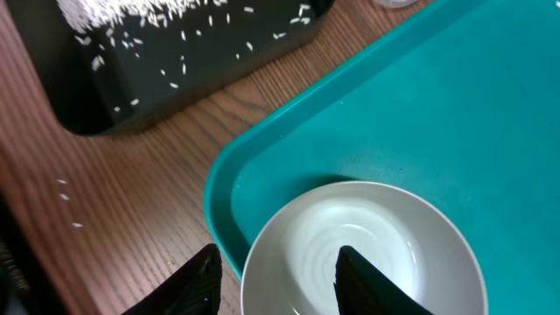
Getting the TCP in line with the teal tray at pixel (429, 119) takes 0.101 m to the right and 0.015 m up.
Aligning the TCP with the bowl at pixel (368, 215) requires a shift to the right.
The depth of the bowl at pixel (368, 215) is 0.181 m.
